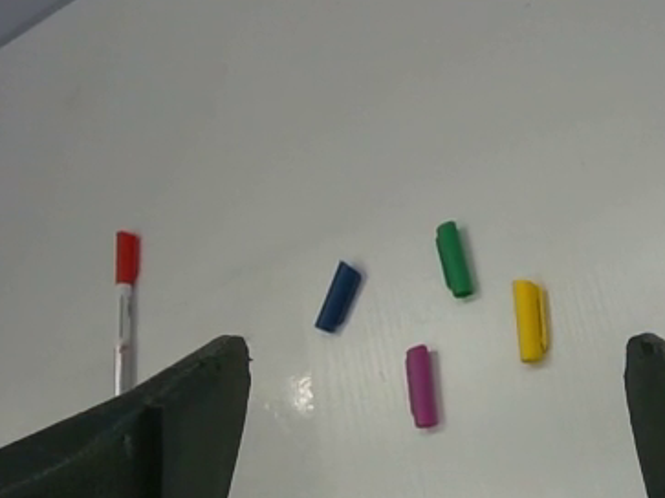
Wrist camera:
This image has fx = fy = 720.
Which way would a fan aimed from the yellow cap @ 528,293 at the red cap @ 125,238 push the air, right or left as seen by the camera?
Left

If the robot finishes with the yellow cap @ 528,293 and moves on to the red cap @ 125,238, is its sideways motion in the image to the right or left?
Left

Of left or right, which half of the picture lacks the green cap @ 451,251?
Left

